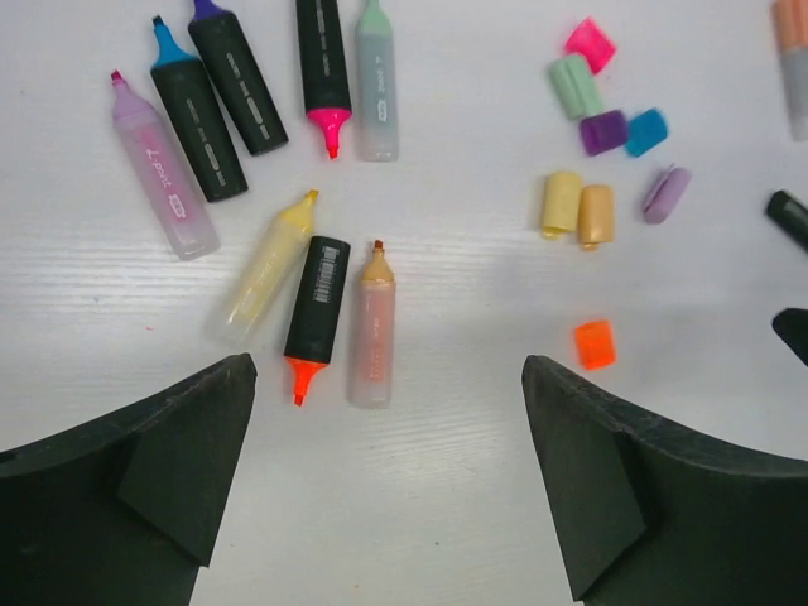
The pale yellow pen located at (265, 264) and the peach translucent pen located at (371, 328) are 7.2 cm apart.
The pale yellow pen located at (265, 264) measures 2.4 cm across.
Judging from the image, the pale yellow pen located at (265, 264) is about 10.2 cm long.
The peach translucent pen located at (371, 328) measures 2.3 cm across.
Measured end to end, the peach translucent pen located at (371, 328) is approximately 10.2 cm.
